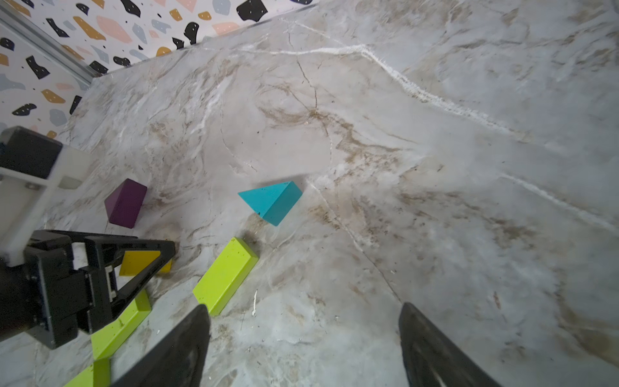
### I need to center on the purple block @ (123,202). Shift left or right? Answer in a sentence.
To reach the purple block @ (123,202), the hand has to go left.

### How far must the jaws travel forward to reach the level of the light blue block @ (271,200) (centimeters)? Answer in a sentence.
The approach depth from the fingertips to the light blue block @ (271,200) is about 10.6 cm.

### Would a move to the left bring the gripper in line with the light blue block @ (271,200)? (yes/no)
Yes.

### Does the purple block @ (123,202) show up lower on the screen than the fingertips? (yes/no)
No.

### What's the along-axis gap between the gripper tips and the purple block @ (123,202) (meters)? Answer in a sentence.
In the pointing direction, the distance still to close between the jaws and the purple block @ (123,202) is 0.180 m.

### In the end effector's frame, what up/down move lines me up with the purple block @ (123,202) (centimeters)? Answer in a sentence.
The up/down offset of the purple block @ (123,202) from the tool axis, in the tool frame, is 4.8 cm down.

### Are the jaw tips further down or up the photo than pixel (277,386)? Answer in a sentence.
In the photo, the jaw tips appear further up.

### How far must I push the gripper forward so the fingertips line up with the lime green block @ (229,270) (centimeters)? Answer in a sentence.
Ignoring sideways offset, the lime green block @ (229,270) is ahead of the fingertips along the gripper's axis by 8.3 cm.

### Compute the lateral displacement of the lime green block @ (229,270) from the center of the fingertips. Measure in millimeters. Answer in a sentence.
The lateral move that lines the hand up with the lime green block @ (229,270) is 70 mm left.

